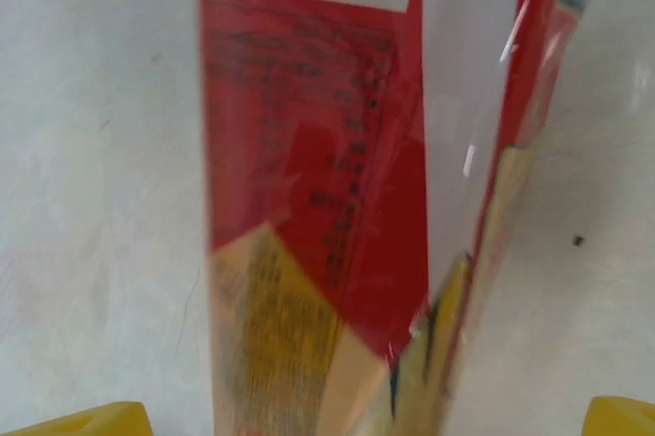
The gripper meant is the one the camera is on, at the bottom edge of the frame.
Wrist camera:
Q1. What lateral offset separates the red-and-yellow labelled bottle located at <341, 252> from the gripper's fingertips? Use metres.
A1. left 0.004

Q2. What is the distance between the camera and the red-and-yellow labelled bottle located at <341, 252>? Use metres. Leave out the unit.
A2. 0.073

